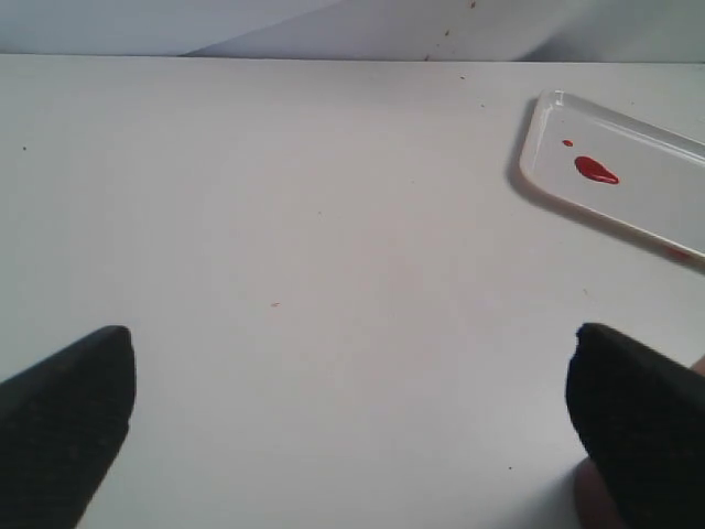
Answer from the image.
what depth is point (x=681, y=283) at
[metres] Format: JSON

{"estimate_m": 0.41}

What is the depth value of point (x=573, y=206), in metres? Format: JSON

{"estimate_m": 0.44}

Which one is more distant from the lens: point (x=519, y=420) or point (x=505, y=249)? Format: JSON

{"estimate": "point (x=505, y=249)"}

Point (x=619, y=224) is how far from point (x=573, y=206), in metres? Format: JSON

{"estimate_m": 0.04}

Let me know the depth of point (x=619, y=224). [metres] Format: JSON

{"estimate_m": 0.43}

